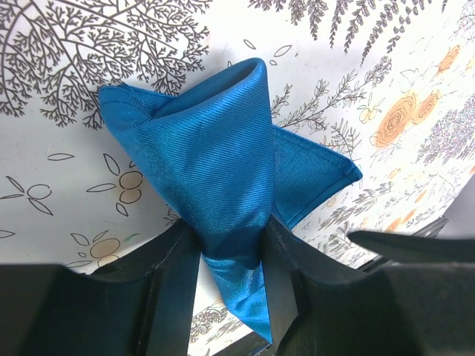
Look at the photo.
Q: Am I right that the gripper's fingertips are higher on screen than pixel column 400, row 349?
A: yes
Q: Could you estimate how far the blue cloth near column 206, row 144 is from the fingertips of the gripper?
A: approx 2.5 in
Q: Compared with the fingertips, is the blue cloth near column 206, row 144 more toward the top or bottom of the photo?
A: top
